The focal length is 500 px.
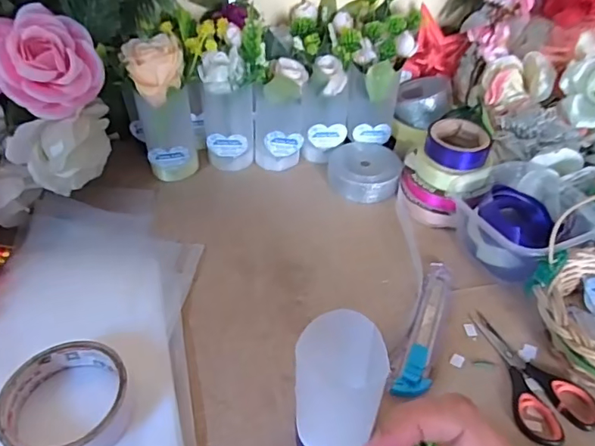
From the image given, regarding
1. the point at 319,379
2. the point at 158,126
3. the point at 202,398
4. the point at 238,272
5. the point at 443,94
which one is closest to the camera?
the point at 319,379

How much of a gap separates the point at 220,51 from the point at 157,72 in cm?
8.2

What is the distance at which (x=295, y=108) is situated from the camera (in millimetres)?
546

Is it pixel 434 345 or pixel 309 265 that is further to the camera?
pixel 309 265

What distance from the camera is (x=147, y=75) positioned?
48.3cm

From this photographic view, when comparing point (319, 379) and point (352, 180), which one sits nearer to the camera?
point (319, 379)

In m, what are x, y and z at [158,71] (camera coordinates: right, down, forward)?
(-0.133, -0.145, 0.479)

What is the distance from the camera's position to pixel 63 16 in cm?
45.1

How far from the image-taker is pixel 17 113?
1.510 feet

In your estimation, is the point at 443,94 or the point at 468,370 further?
the point at 443,94

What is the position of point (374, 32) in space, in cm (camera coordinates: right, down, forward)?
(8.6, -21.4, 56.0)

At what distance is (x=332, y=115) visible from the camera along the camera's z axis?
0.588 metres

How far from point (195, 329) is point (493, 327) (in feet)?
0.843

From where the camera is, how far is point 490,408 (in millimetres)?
379

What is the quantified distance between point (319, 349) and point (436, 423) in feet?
0.385

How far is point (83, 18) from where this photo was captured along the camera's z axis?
457 mm

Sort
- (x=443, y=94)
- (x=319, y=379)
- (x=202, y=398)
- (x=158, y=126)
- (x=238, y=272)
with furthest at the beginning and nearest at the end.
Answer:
1. (x=443, y=94)
2. (x=158, y=126)
3. (x=238, y=272)
4. (x=202, y=398)
5. (x=319, y=379)

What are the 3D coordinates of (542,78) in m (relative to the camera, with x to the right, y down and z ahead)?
(0.263, -0.156, 0.538)

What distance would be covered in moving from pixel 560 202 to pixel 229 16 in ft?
1.291

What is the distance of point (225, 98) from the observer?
0.542 metres

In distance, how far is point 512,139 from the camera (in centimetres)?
53.6

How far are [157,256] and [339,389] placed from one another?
0.830 ft

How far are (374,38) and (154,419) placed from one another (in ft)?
1.460
